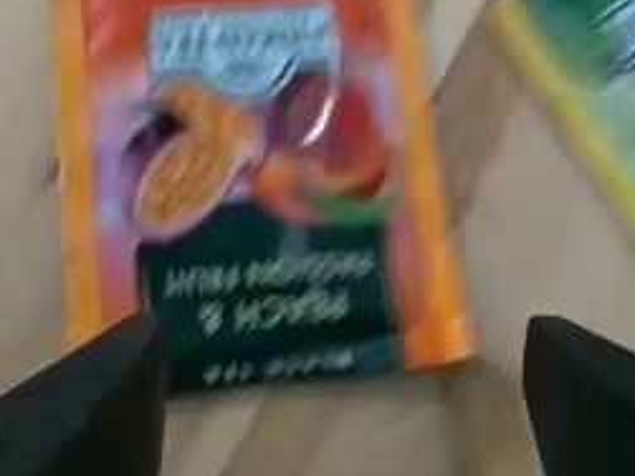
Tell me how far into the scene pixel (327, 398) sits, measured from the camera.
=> Roughly 5.5 inches.
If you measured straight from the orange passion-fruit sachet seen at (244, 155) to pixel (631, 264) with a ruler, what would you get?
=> Roughly 2.8 inches.
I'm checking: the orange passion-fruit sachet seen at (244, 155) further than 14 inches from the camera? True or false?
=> False.
